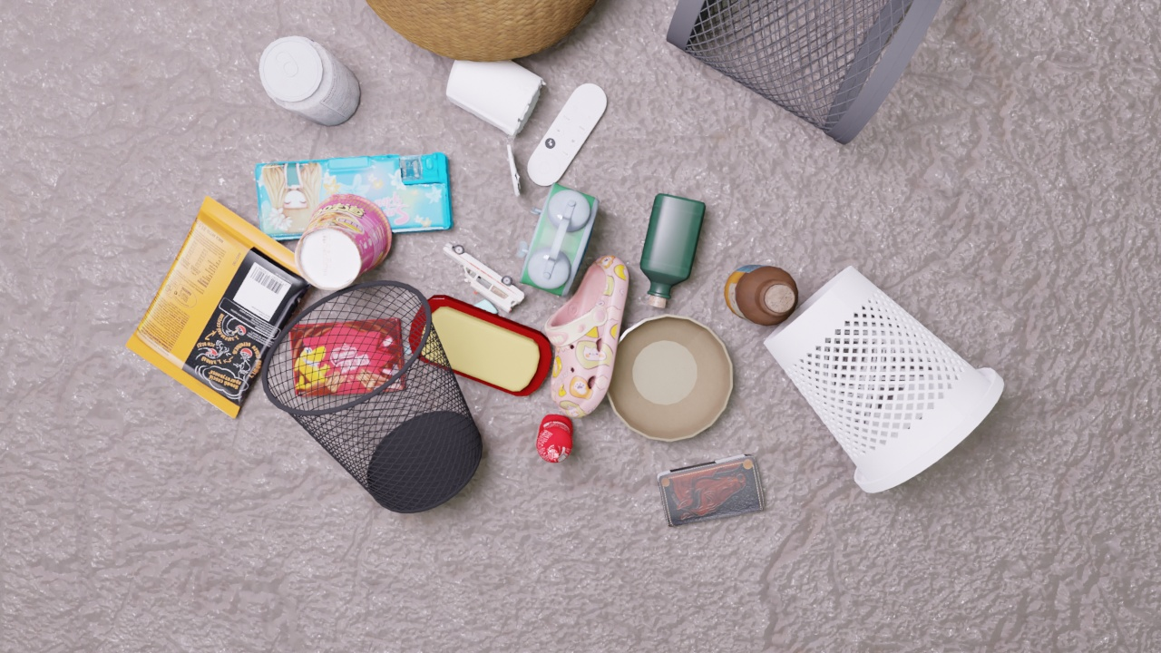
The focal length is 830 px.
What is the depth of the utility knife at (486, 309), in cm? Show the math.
Edge pixels: (410, 347), (496, 312)
True size across the view ≈ 11.4 cm
Apparent size = √((496 - 410)² + (347 - 312)²) = 93 px
Depth = focal length · true size / apparent size = 830 · 11.4 / 93 = 101.7 cm
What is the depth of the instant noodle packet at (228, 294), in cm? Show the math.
Edge pixels: (262, 232), (179, 382)
True size across the view ≈ 20.7 cm
Apparent size = √((262 - 179)² + (382 - 232)²) = 171 px
Depth = focal length · true size / apparent size = 830 · 20.7 / 171 = 100.5 cm
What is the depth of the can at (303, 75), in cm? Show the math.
Edge pixels: (260, 57), (359, 101)
True size across the view ≈ 12.2 cm
Apparent size = √((359 - 260)² + (101 - 57)²) = 108 px
Depth = focal length · true size / apparent size = 830 · 12.2 / 108 = 93.8 cm
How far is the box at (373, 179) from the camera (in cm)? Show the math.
Edge pixels: (257, 202), (449, 190)
True size across the view ≈ 23.0 cm
Apparent size = √((449 - 257)² + (202 - 190)²) = 192 px
Depth = focal length · true size / apparent size = 830 · 23.0 / 192 = 99.4 cm
